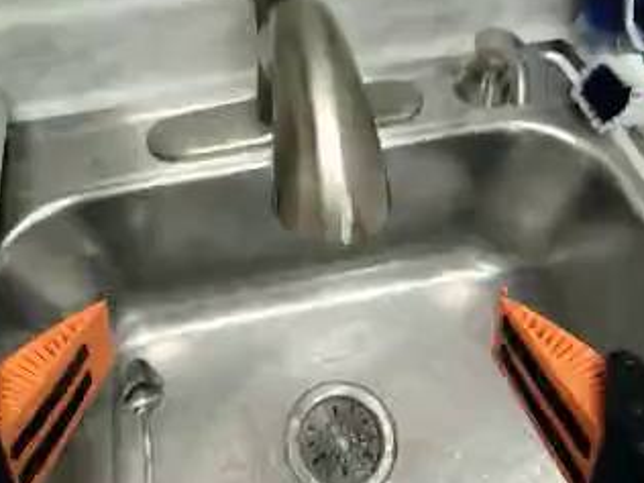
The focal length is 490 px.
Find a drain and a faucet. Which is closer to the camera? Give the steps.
Drain: at (341, 424), depth ≈ 47.8 cm
Faucet: at (331, 180), depth ≈ 19.4 cm
Compare the depths: 19.4 < 47.8
Closer to the camera: faucet
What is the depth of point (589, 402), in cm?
12.4
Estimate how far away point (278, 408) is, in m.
0.487
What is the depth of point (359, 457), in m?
0.463
